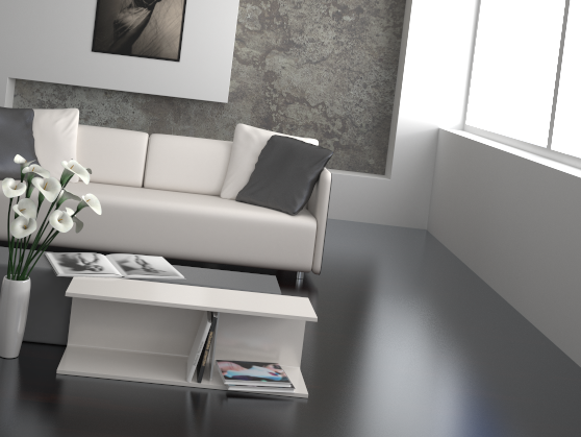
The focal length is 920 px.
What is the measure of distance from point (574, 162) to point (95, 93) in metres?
4.20

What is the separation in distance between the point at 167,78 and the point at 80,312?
4.07 meters

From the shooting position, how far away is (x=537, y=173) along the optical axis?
5.35 meters

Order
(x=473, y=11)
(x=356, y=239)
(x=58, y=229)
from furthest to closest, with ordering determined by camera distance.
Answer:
1. (x=473, y=11)
2. (x=356, y=239)
3. (x=58, y=229)

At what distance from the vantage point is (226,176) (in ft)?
19.3

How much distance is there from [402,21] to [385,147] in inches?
43.7

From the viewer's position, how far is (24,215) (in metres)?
3.41

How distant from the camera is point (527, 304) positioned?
212 inches

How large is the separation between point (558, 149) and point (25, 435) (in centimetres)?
388

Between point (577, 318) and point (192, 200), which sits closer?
point (577, 318)

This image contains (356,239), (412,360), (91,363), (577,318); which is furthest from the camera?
(356,239)

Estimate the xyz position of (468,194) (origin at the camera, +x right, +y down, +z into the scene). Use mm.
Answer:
(1281, -181, 6760)

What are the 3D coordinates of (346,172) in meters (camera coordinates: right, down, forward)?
(0.48, -0.40, 7.96)

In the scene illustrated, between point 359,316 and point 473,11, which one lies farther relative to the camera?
point 473,11

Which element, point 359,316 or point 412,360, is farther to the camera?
point 359,316

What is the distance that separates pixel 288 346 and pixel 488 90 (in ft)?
14.7

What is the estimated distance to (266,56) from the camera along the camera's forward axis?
7874 millimetres

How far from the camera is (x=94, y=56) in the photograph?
24.6ft

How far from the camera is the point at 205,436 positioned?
10.5ft

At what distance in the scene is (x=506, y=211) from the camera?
5863 mm

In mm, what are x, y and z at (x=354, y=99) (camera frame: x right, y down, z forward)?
(561, -1034, 7992)

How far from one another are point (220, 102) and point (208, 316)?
4.46 meters

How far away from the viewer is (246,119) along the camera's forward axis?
313 inches
